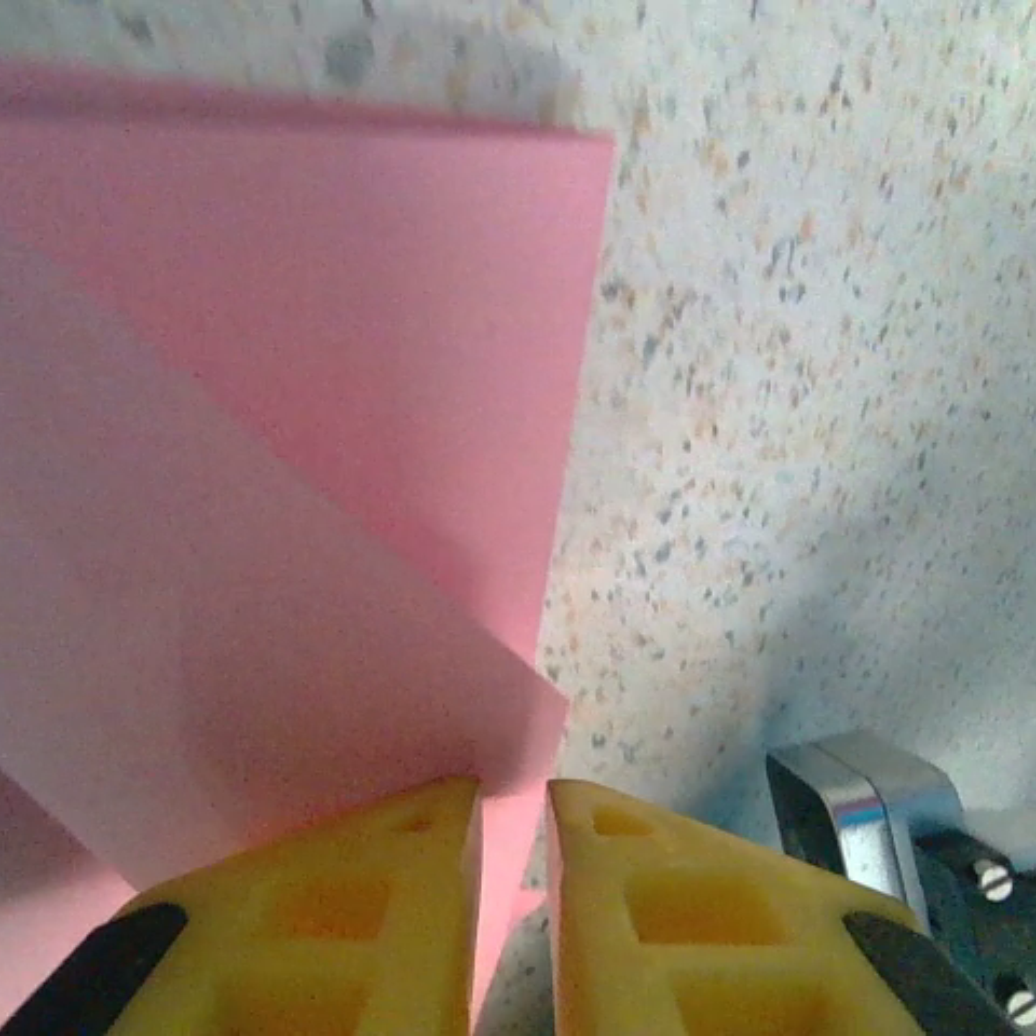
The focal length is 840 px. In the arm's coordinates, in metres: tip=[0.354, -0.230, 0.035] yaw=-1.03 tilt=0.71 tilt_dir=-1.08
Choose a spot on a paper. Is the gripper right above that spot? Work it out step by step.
Paper: at (80, 549)
Where the gripper would land: (501, 815)
Offset right in the picture ≈ -0.033 m
Offset up in the picture ≈ 0.043 m
Picture right, in the arm's axes = (cos(yaw), sin(yaw)) = (cos(-1.03), sin(-1.03)) = (0.515, -0.857)
Picture up, in the arm's axes = (-sin(yaw), cos(yaw)) = (0.857, 0.515)
Move = offset right * picture right + offset up * picture up = -0.033 * (0.515, -0.857) + 0.043 * (0.857, 0.515) = (0.020, 0.050) m
New position = tip + move = (0.354, -0.230) + (0.020, 0.050) = (0.374, -0.180) m
Distance to move = sqrt(0.020^2 + 0.050^2) = 0.054 m
Lined up (within 0.02 m)? 0.054 >= 0.02, so no
